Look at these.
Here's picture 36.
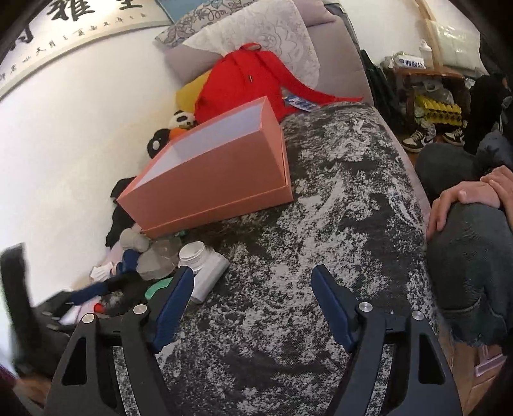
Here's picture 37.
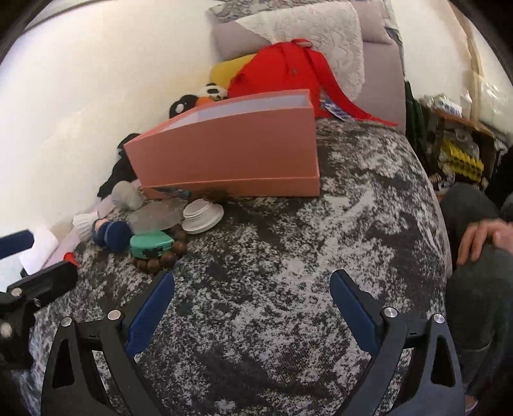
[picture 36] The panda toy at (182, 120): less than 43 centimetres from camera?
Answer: No.
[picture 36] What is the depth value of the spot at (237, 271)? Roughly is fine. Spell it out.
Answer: Twenty-six centimetres.
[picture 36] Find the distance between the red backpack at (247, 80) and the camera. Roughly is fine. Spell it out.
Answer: Sixty centimetres.
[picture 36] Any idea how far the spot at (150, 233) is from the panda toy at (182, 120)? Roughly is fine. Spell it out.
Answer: Fifty-five centimetres.
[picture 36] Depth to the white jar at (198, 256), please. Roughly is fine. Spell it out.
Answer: Twenty-seven centimetres.
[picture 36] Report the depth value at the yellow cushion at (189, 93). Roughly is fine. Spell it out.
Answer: Eighty centimetres.
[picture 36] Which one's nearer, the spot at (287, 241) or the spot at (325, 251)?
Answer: The spot at (325, 251).
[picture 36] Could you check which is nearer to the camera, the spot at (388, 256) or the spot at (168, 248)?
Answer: The spot at (388, 256).
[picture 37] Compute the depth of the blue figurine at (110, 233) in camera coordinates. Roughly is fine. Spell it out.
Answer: Twenty-five centimetres.
